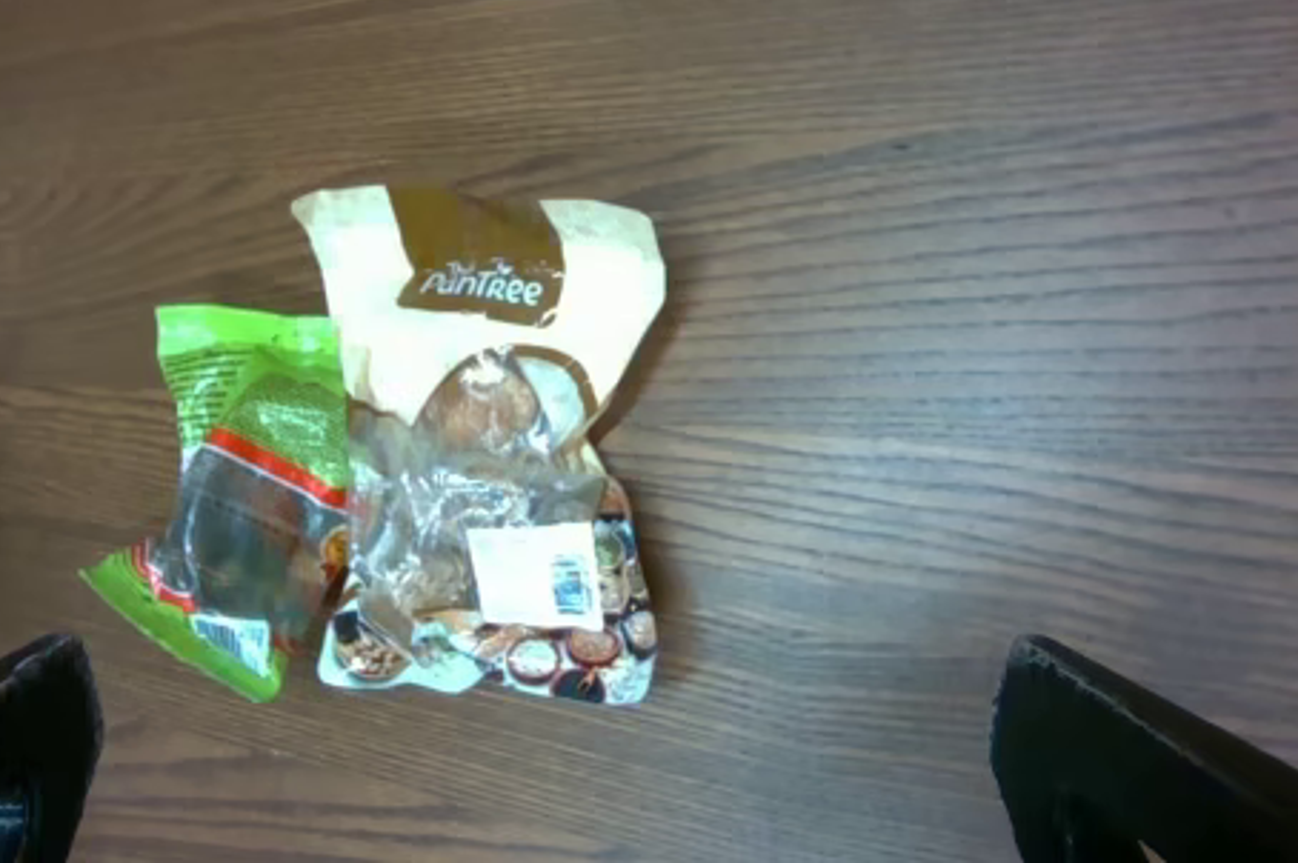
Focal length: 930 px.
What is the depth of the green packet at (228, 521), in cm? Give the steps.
Physical size ≈ 15.5 cm
Endpoints: (189, 661), (286, 317)
Size in the image = √((286 - 189)² + (661 - 317)²) = 357 px
Depth = focal length · physical size / size in the image = 930 · 15.5 / 357 = 40.4 cm
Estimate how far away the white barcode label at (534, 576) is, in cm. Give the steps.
Physical size ≈ 3.6 cm
Endpoints: (531, 529), (537, 623)
Size in the image = √((537 - 531)² + (623 - 529)²) = 94 px
Depth = focal length · physical size / size in the image = 930 · 3.6 / 94 = 35.6 cm
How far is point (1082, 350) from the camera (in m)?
0.323
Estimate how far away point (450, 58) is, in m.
0.458
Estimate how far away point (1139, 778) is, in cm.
7.2
